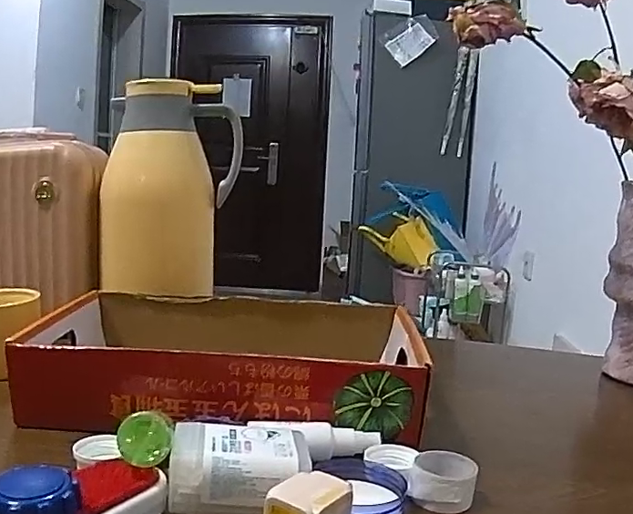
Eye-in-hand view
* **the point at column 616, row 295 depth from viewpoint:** 0.759 metres
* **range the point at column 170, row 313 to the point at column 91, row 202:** 0.182 metres
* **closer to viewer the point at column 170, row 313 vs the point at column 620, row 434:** the point at column 620, row 434
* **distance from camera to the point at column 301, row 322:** 0.704 metres
